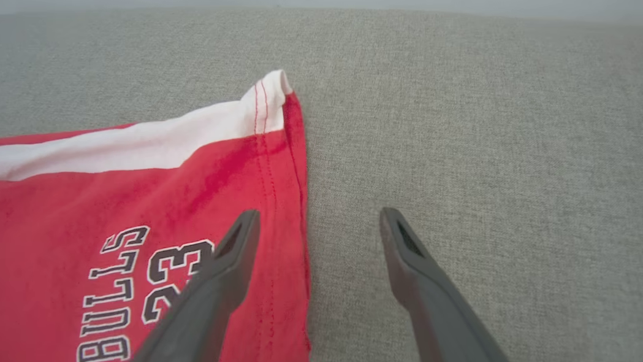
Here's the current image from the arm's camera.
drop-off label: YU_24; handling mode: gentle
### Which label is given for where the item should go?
The drop-off label is YU_24.

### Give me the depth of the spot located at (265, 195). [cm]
Looks like 15.5 cm.

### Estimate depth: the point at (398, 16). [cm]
23.7 cm from the camera.

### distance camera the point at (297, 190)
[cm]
The depth is 15.9 cm.

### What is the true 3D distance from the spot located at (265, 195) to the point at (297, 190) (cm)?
They're about 1.7 cm apart.

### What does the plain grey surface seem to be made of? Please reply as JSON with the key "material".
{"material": "woven fabric"}

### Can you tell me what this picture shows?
Two dark gripper fingers reach toward a red and white Bulls garment with the number 23, draped over a grey fabric-covered surface.

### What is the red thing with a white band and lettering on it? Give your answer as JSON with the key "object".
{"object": "a sports garment"}

